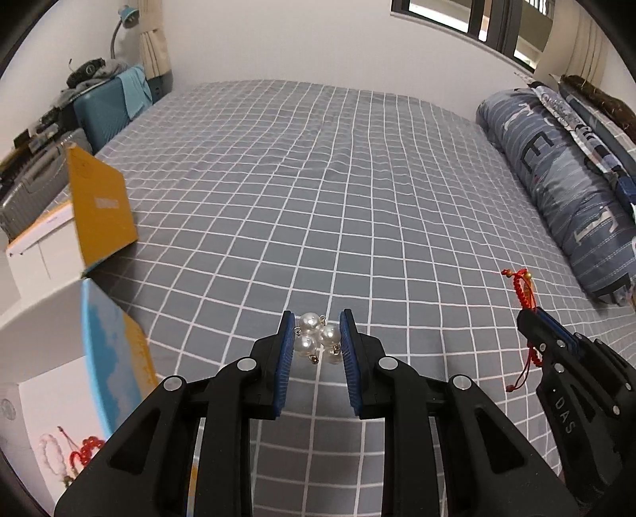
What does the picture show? Black gripper jaws with blue tips are at a cluster of pearly beads above a bed with a grey checked cover, with an open box, luggage and folded bedding around it.
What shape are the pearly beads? Round
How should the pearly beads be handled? Gently, with a light grip.
In this image, which is closer: the grey checked bed near 318,179 or the spot at 384,363? The spot at 384,363 is nearer.
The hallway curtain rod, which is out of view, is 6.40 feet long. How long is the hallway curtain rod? The hallway curtain rod is 6.40 feet long.
